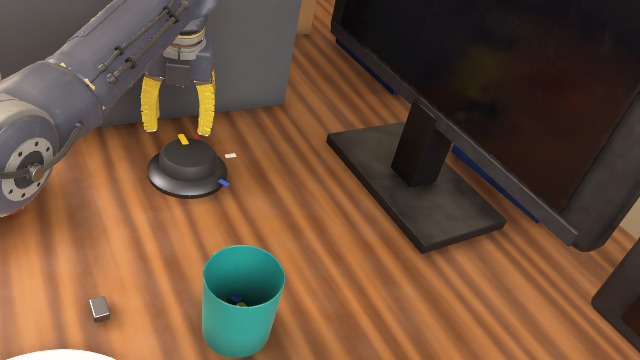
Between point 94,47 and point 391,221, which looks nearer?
point 94,47

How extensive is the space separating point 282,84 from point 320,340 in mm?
545

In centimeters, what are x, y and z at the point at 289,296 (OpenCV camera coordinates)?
(-4.0, 15.3, 70.7)

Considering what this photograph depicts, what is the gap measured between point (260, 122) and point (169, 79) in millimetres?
286

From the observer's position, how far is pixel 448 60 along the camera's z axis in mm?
776

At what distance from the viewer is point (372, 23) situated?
91.3 centimetres

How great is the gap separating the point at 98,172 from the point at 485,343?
0.613 metres

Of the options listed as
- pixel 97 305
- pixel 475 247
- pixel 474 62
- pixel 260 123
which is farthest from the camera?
pixel 260 123

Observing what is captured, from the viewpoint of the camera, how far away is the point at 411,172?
2.938 feet

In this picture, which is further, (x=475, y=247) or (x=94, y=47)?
(x=475, y=247)

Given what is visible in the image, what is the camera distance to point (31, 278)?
65.3 cm

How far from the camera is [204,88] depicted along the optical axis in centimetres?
79.3

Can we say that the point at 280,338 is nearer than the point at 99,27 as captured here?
No

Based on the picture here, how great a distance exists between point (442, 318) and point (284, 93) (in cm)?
54.3

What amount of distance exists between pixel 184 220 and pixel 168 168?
87 millimetres

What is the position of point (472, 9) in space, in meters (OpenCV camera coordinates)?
(0.205, -0.229, 0.722)

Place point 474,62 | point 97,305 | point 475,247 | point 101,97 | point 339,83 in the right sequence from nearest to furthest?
point 101,97 < point 97,305 < point 474,62 < point 475,247 < point 339,83

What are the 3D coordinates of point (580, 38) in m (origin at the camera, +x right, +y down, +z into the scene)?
(0.290, -0.158, 0.597)

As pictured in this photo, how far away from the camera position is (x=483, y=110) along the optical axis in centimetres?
73.6

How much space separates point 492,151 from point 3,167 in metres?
0.578

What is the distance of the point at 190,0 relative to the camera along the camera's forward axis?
25.94 inches

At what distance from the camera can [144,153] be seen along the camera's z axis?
87.7cm

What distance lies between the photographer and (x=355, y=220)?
0.848m
